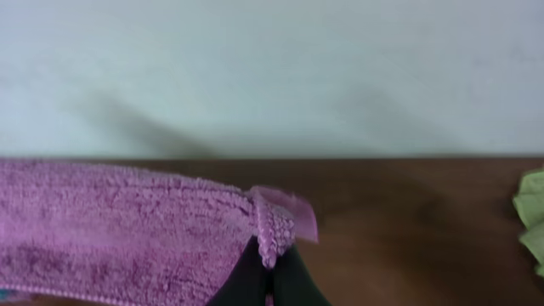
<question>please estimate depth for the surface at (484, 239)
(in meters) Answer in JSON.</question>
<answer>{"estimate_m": 0.314}</answer>
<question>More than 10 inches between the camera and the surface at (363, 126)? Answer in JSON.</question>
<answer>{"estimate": true}</answer>
